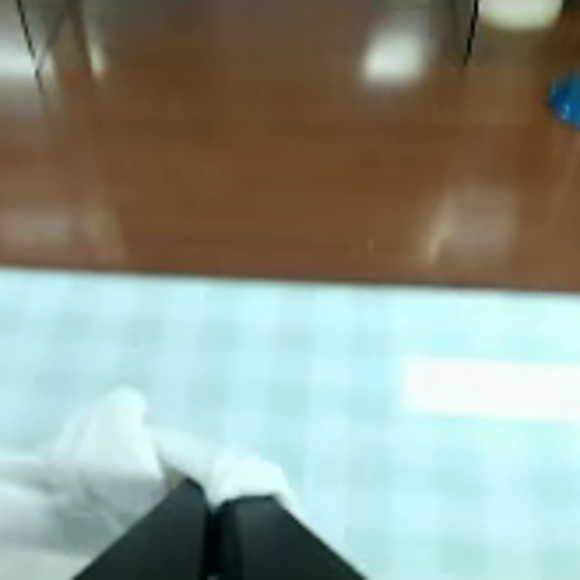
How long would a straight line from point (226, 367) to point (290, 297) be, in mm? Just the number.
112

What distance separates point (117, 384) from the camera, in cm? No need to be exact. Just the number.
78

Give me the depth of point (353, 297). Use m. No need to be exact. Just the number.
0.86

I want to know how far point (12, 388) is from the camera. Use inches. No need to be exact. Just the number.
30

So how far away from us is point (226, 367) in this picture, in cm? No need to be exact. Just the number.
80

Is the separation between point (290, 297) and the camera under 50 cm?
no

